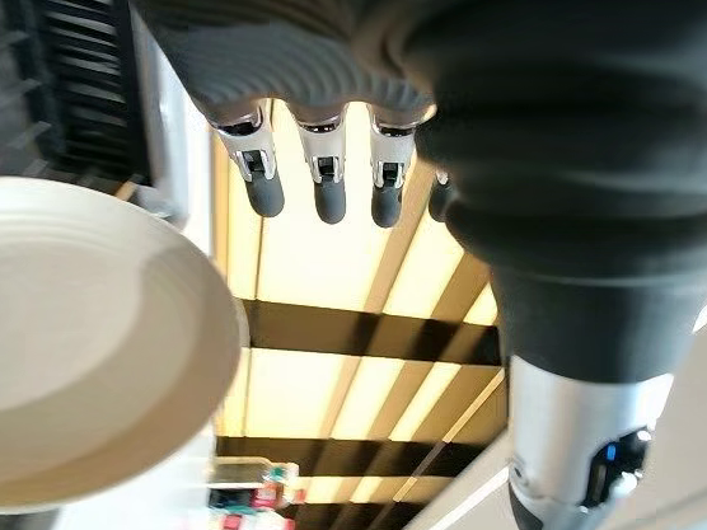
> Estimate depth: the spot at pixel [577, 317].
6.1cm
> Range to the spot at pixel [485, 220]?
6.5cm
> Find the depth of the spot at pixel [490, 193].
6.2cm
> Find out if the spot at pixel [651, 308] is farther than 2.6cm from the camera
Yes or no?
Yes
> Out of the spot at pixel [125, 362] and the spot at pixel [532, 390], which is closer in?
The spot at pixel [532, 390]
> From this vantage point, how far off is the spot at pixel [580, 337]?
6.3cm
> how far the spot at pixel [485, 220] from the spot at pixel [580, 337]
2.4cm
